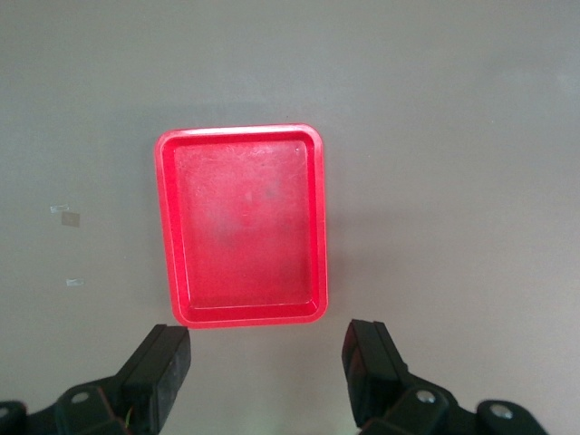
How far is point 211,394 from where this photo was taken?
0.66 metres

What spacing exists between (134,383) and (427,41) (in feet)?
1.98

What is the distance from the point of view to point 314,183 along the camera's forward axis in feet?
1.85

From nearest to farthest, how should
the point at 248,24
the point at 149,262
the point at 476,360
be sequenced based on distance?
the point at 248,24, the point at 149,262, the point at 476,360

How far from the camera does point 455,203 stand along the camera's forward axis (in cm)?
60.1

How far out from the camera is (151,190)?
586mm

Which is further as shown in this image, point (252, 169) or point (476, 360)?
point (476, 360)

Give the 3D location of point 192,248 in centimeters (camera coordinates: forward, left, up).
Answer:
(60.2, 17.1, -5.1)

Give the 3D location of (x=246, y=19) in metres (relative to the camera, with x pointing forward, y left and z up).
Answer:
(0.542, 0.071, 0.311)

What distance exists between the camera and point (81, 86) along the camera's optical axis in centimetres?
55.4

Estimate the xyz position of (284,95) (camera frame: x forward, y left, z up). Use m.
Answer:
(0.564, 0.013, 0.198)

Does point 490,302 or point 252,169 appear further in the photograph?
point 490,302

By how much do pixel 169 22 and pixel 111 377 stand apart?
54.0 cm

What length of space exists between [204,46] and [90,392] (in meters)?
0.53

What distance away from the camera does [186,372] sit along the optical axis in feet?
0.72

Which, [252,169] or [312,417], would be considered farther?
[312,417]

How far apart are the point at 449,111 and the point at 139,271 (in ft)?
1.94

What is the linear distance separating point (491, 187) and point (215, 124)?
478 mm

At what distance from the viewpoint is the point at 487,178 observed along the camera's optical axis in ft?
1.95

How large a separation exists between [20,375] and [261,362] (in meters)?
0.44

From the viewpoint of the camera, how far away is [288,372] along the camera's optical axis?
0.65m

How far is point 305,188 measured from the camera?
1.932ft

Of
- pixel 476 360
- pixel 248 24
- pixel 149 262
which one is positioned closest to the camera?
pixel 248 24
